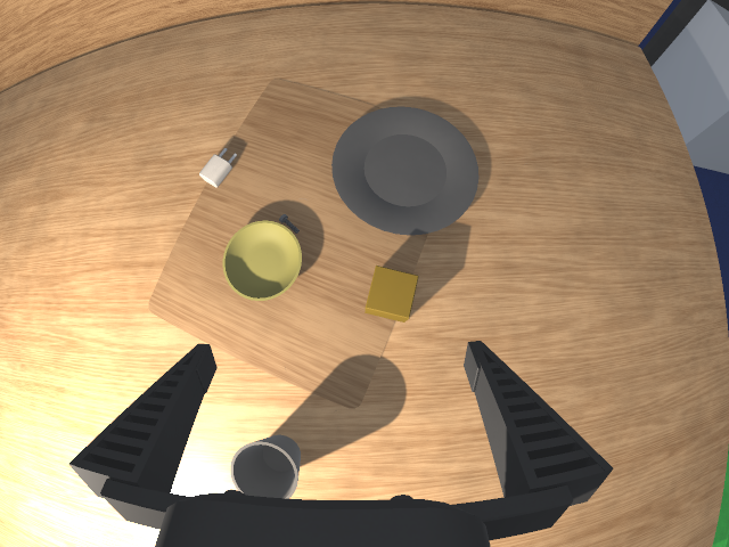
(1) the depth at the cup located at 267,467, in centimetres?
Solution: roughly 38.1 cm
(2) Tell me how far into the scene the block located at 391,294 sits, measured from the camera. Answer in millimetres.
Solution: roughly 388 mm
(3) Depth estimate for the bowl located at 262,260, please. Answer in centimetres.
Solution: roughly 43.9 cm
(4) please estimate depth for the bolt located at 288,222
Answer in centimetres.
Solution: roughly 44.6 cm
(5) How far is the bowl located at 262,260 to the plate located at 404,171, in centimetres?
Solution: roughly 21.4 cm
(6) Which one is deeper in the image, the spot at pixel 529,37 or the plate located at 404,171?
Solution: the spot at pixel 529,37
